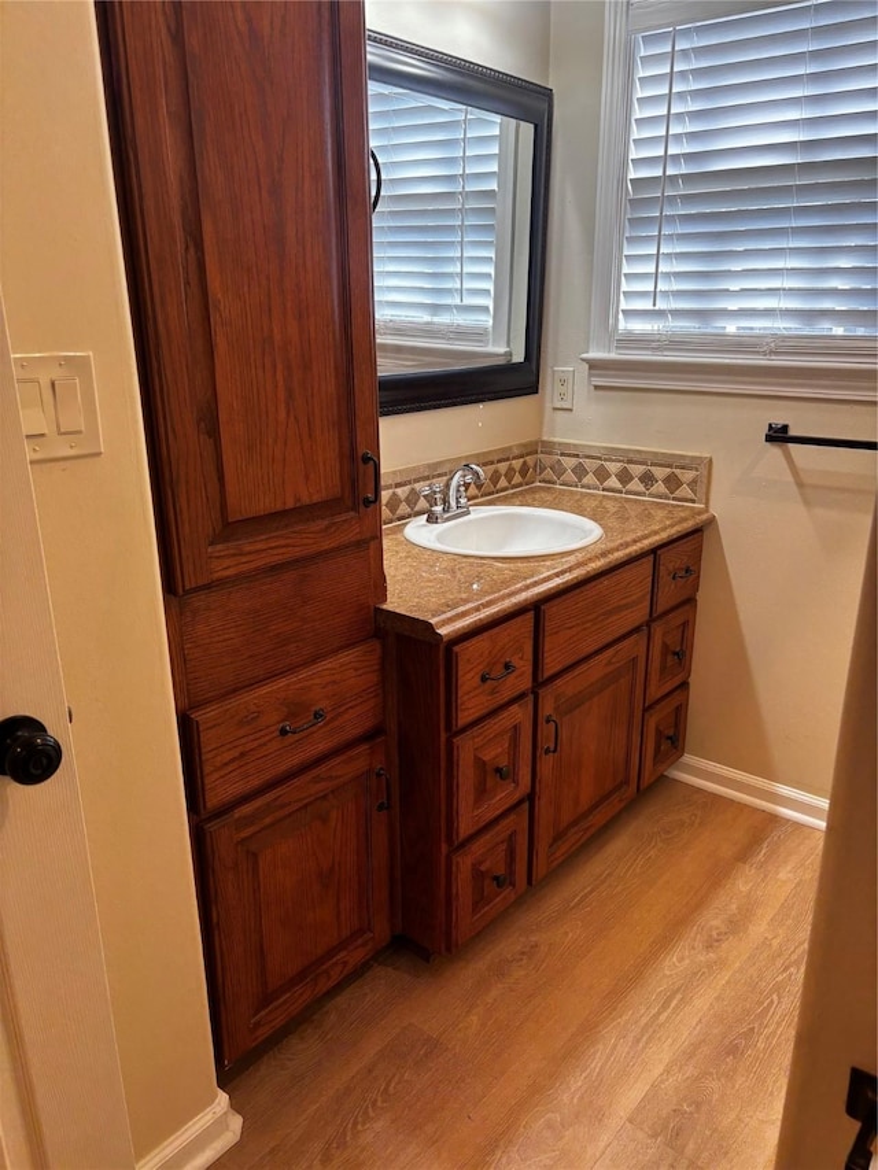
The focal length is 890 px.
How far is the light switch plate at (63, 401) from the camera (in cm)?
106.0
